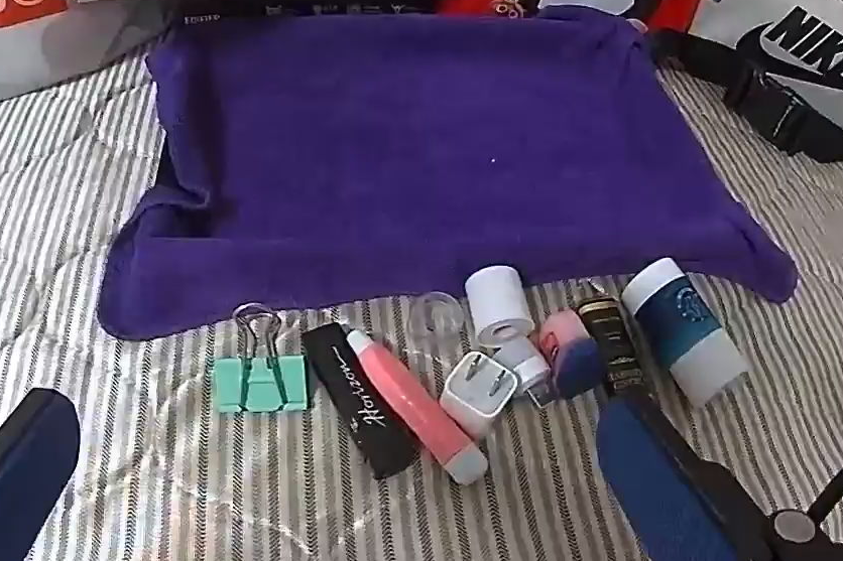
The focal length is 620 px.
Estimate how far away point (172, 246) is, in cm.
29.4
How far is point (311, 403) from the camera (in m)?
0.28
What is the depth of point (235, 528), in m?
0.24
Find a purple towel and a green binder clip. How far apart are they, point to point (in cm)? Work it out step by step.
Purple towel: at (341, 160), depth ≈ 37.7 cm
Green binder clip: at (246, 383), depth ≈ 27.3 cm
Offset across the image ≈ 11.8 cm
Depth offset = 37.7 - 27.3 = 10.4 cm
Distance = √(offset across the image² + depth offset²) = √(11.8² + 10.4²) = 15.7 cm
